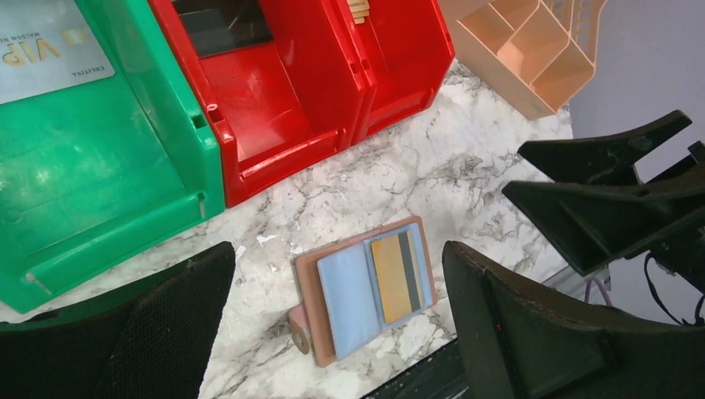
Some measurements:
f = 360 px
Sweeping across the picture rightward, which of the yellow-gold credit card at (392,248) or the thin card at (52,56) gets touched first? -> The thin card.
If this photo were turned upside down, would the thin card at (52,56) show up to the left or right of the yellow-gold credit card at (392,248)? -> Right.
